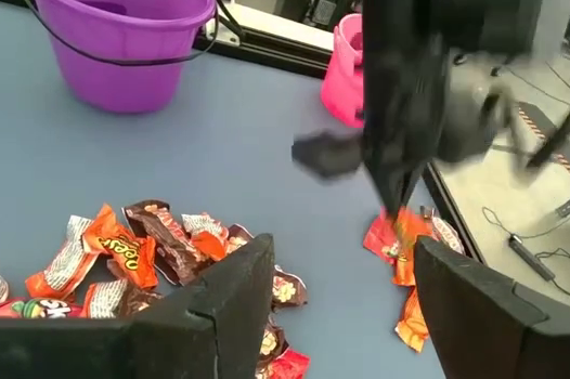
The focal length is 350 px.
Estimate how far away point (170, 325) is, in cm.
4.2
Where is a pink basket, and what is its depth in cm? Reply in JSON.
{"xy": [344, 81], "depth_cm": 49.5}
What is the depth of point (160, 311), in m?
0.06
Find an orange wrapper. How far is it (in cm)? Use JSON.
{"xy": [109, 238], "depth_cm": 26.8}
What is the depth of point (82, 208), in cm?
30.6
